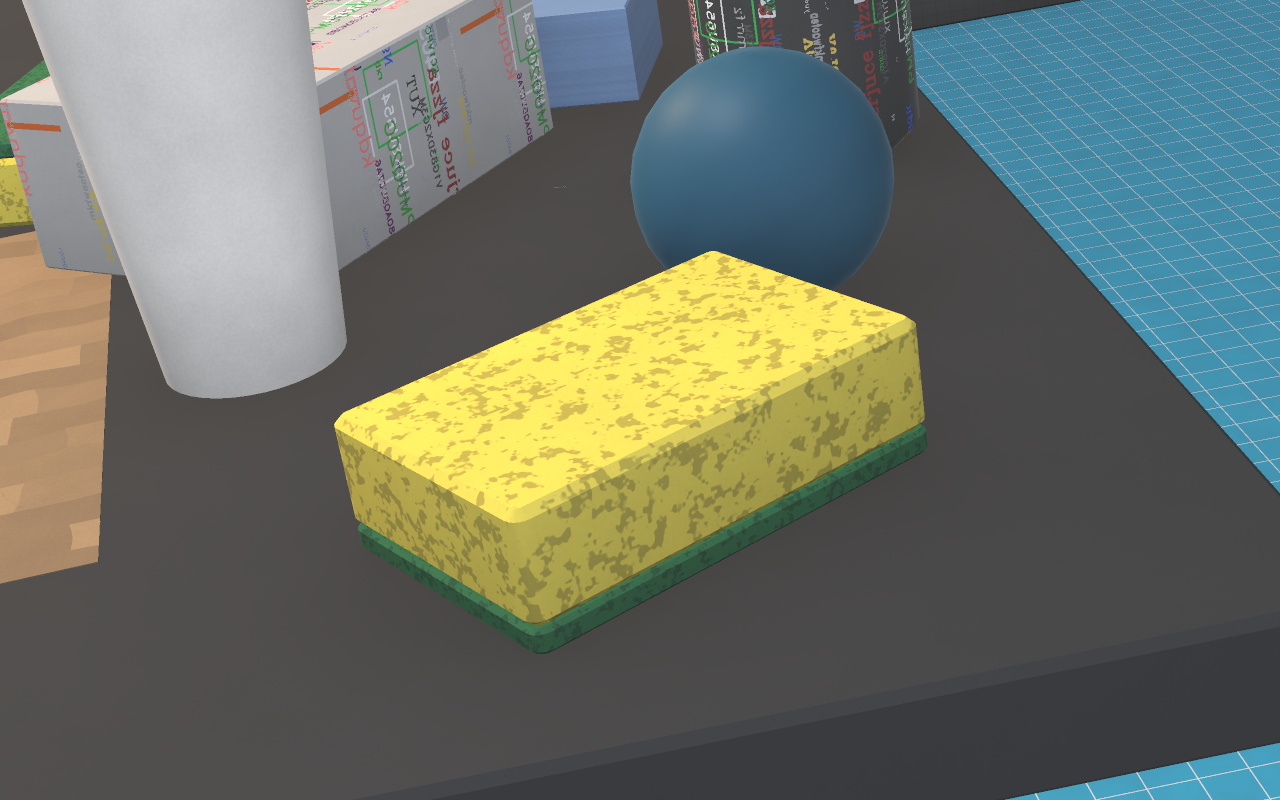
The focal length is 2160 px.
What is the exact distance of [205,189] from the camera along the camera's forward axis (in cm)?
52.6

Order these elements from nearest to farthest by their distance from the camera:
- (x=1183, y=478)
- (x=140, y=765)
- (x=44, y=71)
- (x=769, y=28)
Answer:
1. (x=140, y=765)
2. (x=1183, y=478)
3. (x=769, y=28)
4. (x=44, y=71)

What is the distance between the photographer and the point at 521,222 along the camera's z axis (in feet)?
2.097

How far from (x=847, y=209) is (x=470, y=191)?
0.181 metres

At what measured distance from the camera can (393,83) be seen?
0.635 metres

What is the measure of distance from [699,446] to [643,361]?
36 millimetres

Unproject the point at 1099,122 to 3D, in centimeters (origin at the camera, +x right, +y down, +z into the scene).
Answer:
(65.1, -39.3, 305.7)

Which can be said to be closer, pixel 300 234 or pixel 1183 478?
pixel 1183 478

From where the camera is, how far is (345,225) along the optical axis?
24.54 inches

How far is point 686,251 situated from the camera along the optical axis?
1.735 ft

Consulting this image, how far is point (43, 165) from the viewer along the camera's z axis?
2.101 ft

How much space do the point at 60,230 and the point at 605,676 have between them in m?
0.307

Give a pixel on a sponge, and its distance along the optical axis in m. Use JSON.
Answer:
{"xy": [631, 443], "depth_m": 0.429}

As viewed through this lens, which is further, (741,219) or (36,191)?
(36,191)

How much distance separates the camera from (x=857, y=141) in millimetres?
523

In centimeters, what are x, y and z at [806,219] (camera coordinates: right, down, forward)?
(4.0, -4.3, 51.8)

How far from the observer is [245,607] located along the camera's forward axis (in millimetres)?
458

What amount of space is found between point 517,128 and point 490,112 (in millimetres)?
16
